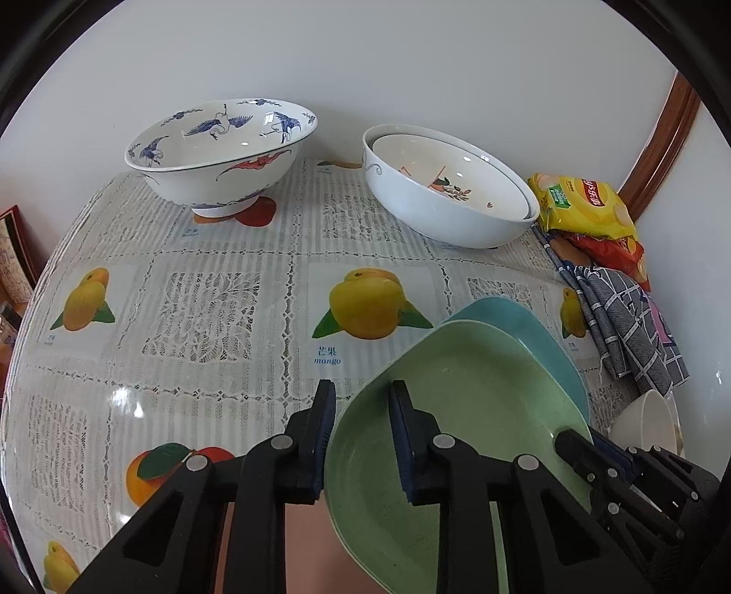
[request] Please tell me the depth of the table at x=206, y=315 as seen from the camera. Give it in meters. Answer in a sentence.
[reply] In camera coordinates, the table at x=206, y=315 has a depth of 0.175 m.
[request] is the spot at pixel x=486, y=243 further away than 0.11 m from cam
[reply] yes
[request] Tell me the depth offset from the spot at pixel x=282, y=473 to the crane bowl at x=219, y=151. Give it in meters. Answer in a sentence.
[reply] The crane bowl at x=219, y=151 is more remote from the camera than the spot at pixel x=282, y=473 by 0.180 m.
[request] Please compare the spot at pixel x=507, y=434 and the spot at pixel x=293, y=150 and say which is nearer to the camera. Answer in a sentence.
[reply] Comparing the spot at pixel x=507, y=434 with the spot at pixel x=293, y=150, the nearer to the camera is the spot at pixel x=507, y=434.
[request] Who is nearer to the camera, the spot at pixel x=266, y=382 or the spot at pixel x=268, y=191? Answer in a sentence.
[reply] From the camera's viewpoint, the closer of the spot at pixel x=266, y=382 and the spot at pixel x=268, y=191 is the spot at pixel x=266, y=382.
